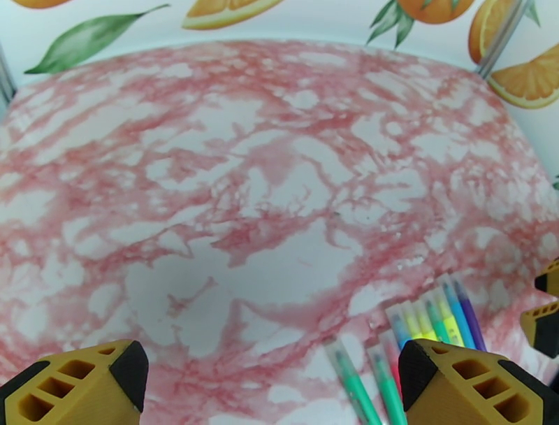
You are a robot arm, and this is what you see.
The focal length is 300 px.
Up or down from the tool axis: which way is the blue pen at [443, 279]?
down
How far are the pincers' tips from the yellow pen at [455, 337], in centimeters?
25.2
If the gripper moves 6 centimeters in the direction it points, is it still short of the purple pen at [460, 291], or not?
yes
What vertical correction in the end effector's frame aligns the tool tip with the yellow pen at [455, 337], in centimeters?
down 13.8
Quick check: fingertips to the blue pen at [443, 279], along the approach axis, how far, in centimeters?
16.1
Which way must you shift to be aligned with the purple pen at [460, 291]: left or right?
right
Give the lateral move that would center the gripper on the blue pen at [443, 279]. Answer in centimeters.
right 18.8
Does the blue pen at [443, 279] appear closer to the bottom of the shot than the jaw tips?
no
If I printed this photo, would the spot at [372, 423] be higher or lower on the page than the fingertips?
lower
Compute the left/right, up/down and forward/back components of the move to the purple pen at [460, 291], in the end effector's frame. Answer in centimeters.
right 21.5 / down 12.1 / forward 15.1
